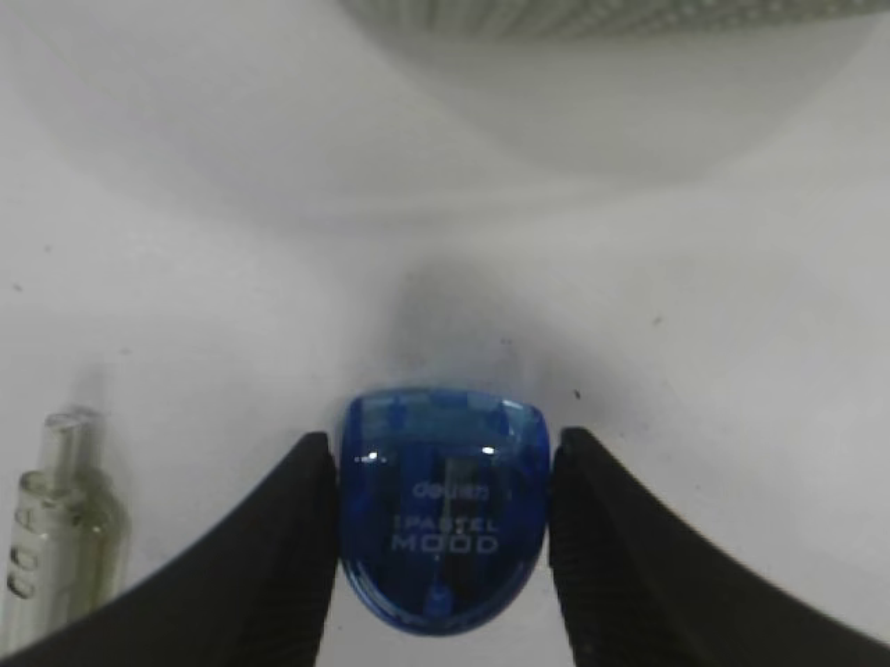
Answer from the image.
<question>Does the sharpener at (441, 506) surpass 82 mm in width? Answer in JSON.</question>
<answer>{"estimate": false}</answer>
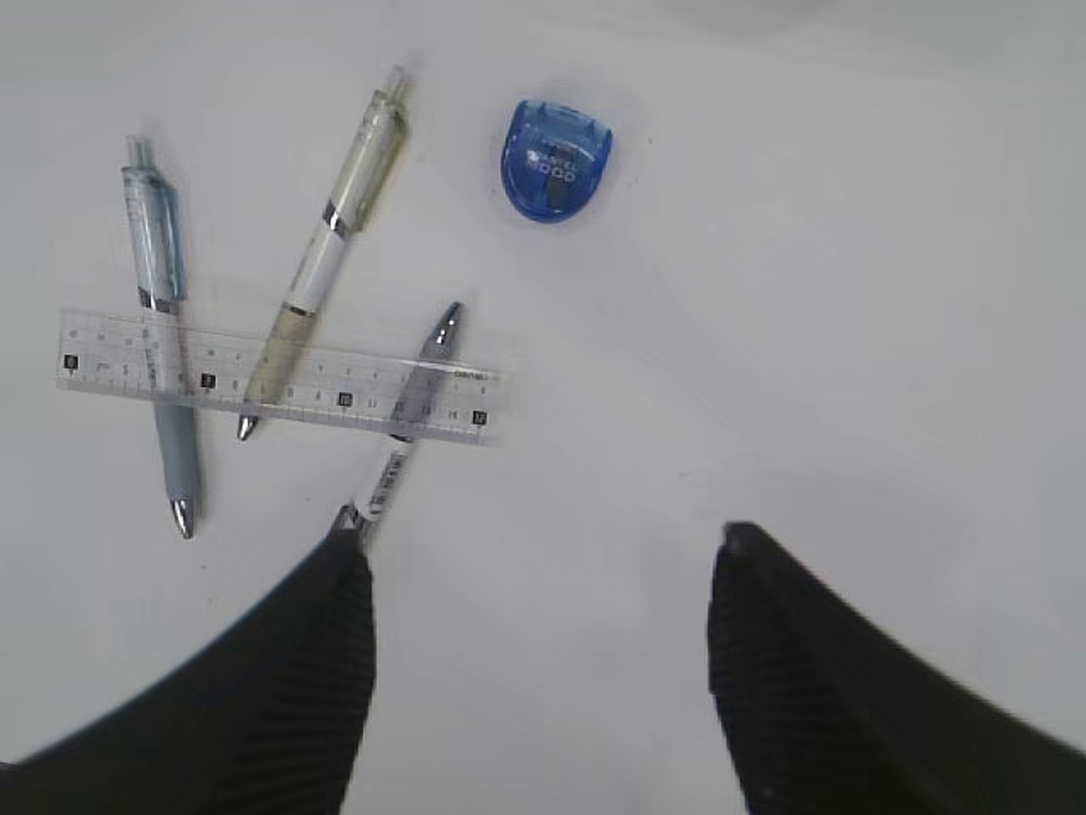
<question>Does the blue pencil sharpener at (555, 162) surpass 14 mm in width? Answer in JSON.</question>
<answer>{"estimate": true}</answer>
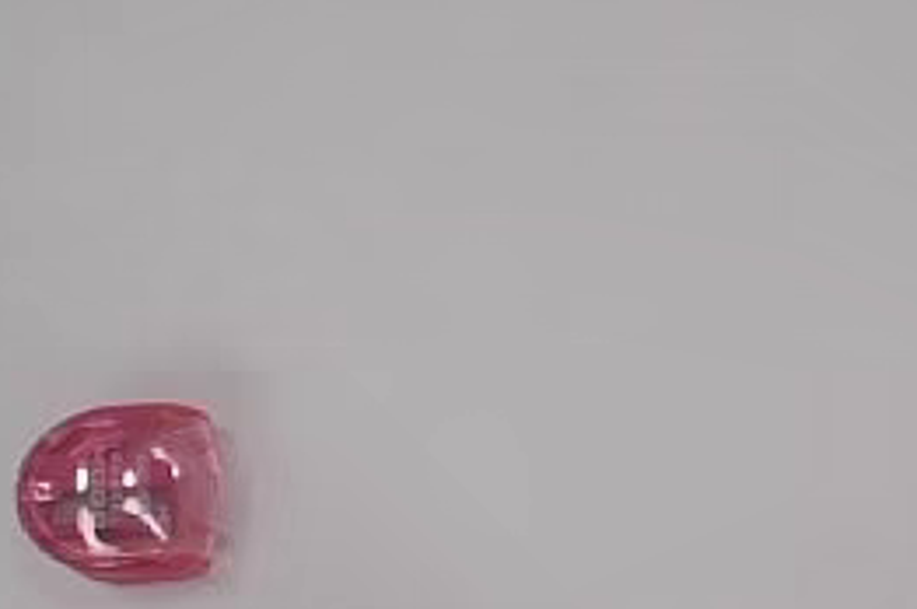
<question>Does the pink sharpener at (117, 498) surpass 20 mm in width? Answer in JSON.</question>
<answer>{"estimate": true}</answer>
